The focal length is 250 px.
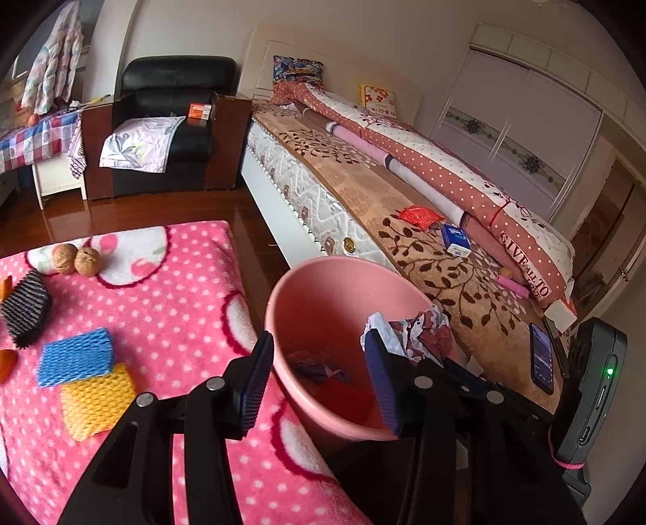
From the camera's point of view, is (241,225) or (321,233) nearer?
(321,233)

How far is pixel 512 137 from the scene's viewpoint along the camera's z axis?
1.686 metres

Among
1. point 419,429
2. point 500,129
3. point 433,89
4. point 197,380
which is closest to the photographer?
point 419,429

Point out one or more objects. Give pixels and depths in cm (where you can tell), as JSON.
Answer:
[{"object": "black net", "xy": [26, 309]}, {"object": "black armchair", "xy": [191, 143], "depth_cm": 99.5}, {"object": "tissue pack", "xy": [456, 240], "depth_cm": 46.0}, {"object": "phone", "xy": [541, 357]}, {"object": "purple-and-white paper scrap", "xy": [319, 369], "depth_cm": 40.6}, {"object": "yellow foam net", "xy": [97, 400]}]

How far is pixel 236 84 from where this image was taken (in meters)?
1.299

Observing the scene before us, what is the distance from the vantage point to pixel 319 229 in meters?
0.703

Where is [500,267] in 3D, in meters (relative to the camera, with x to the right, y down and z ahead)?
(0.457, -0.018, 0.514)

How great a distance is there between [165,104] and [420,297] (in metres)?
1.703

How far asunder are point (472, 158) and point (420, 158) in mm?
2289

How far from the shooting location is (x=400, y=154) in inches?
27.47

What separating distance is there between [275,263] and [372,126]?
676mm

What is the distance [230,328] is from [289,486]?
15.2 centimetres

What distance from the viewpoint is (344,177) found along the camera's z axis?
0.619 m

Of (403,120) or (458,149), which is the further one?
(458,149)

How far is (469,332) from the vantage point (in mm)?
354

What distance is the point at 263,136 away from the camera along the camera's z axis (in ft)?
3.252

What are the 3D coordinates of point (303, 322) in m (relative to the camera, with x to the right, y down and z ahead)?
(-0.025, 0.067, 0.343)

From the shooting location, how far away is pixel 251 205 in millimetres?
1283
